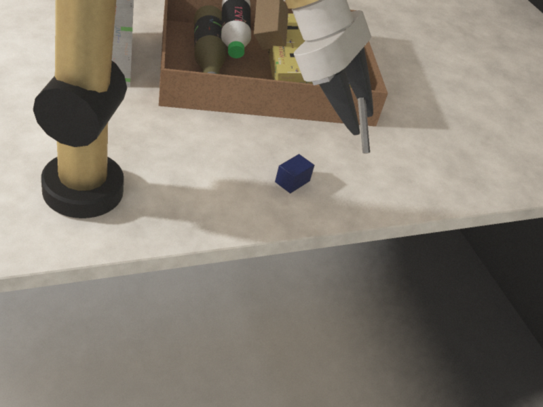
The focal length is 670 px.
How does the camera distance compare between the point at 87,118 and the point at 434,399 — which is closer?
the point at 87,118

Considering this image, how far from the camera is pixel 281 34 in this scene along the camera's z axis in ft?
4.07

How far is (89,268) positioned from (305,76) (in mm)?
394

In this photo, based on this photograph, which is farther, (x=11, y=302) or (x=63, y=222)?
(x=11, y=302)

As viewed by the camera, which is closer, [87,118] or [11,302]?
[87,118]

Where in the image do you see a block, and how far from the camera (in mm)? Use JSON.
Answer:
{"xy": [294, 173], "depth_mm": 1050}

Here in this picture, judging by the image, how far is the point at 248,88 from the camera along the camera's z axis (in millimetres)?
1162

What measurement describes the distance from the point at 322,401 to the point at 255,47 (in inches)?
33.87

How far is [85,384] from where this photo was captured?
5.105 feet

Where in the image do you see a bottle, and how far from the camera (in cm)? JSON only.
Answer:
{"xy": [236, 26], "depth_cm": 122.9}

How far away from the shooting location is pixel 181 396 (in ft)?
5.18

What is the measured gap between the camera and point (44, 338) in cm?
162.5

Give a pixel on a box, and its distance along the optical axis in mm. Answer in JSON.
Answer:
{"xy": [271, 23], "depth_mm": 1231}

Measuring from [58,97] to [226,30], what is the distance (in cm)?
48.8

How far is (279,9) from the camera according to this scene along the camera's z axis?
1242 mm

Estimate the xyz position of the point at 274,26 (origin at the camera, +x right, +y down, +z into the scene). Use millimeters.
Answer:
(6, -325, 1227)

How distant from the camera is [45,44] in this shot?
1.25 metres

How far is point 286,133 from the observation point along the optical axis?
1.18m

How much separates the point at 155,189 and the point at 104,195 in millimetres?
98

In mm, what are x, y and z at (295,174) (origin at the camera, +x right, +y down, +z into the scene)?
(38, -45, 1048)
